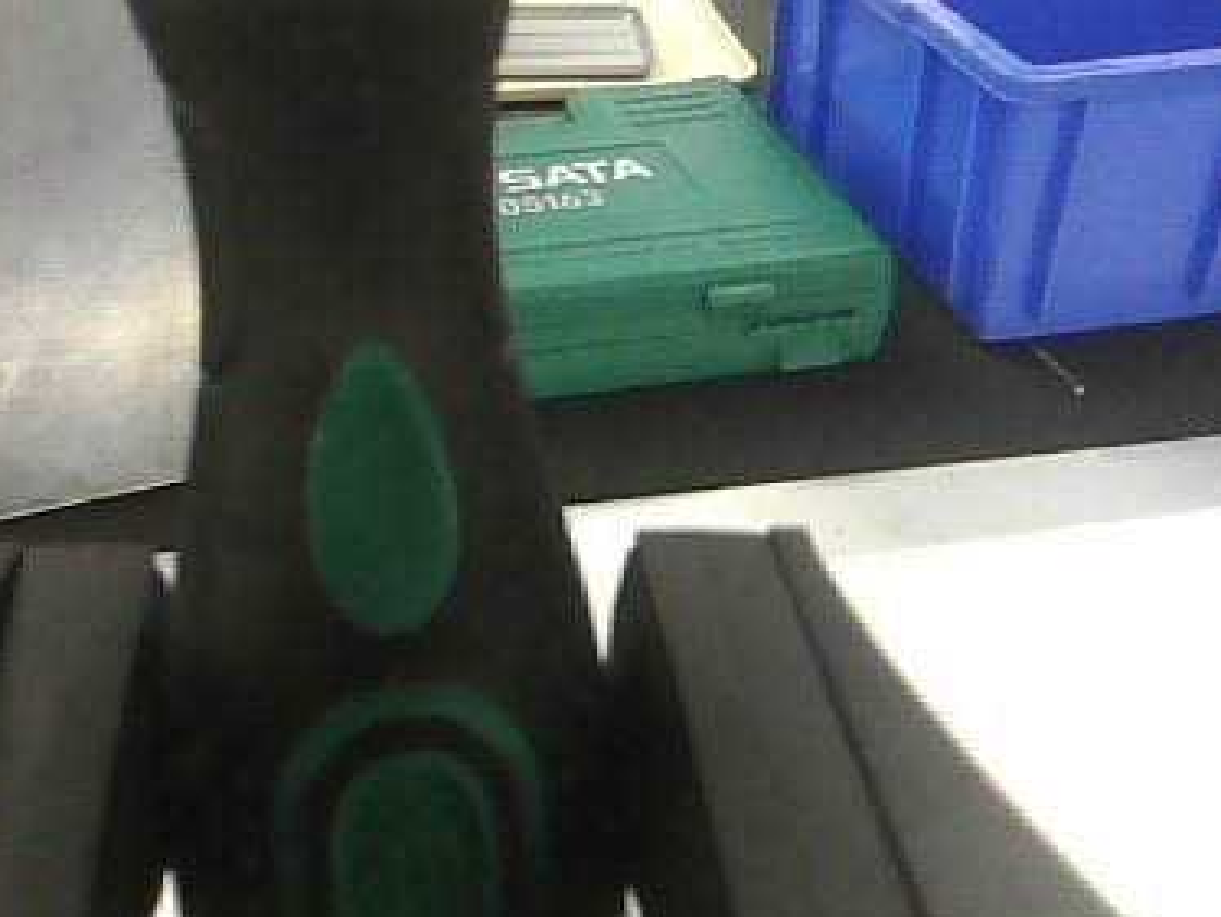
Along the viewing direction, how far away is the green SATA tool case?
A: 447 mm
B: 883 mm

B

